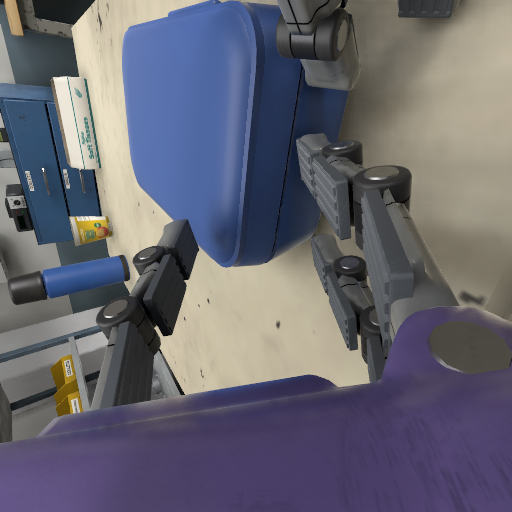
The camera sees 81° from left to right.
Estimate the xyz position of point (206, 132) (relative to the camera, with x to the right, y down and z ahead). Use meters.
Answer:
(-0.026, -0.065, 0.156)

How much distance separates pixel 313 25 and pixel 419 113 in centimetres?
7.2

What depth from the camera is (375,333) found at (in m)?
0.104

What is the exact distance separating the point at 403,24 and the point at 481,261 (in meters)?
0.113

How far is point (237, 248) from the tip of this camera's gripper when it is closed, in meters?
0.022

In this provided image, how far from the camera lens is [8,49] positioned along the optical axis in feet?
5.781

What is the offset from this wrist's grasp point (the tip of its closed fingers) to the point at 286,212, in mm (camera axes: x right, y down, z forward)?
(21, -17, 24)

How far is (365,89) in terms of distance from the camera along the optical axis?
0.158m

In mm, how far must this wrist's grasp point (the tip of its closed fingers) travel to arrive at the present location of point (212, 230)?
36

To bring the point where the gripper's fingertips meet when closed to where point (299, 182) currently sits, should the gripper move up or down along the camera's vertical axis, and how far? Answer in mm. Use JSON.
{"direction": "up", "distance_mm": 33}

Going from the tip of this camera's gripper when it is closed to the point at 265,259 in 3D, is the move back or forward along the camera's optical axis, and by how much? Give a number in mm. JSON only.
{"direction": "forward", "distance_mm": 37}

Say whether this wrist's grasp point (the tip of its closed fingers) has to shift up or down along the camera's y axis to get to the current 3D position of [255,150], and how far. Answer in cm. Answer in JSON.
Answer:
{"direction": "up", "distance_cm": 4.2}

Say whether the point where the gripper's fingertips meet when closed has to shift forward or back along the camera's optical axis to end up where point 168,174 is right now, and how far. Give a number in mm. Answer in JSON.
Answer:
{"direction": "forward", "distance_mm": 68}

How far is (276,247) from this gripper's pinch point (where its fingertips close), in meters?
0.037

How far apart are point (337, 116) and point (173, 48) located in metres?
0.100

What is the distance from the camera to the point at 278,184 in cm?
15.8

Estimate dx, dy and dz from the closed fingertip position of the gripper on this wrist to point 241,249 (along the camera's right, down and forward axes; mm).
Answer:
(-5, 5, 21)

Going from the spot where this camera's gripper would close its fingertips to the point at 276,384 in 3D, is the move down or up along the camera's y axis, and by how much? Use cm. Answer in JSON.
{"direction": "down", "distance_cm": 2.6}

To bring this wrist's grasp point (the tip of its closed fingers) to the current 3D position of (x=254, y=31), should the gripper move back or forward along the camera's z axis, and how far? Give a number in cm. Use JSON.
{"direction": "back", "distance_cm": 2.7}

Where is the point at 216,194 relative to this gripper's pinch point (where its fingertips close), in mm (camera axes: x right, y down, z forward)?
(-18, -25, 15)
